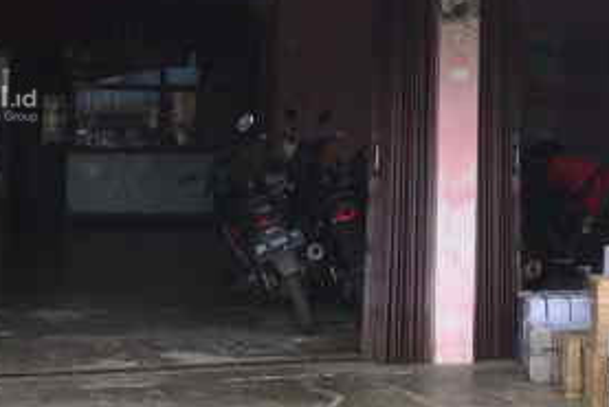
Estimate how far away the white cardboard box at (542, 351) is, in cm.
638.7
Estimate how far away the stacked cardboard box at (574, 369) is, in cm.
612.5
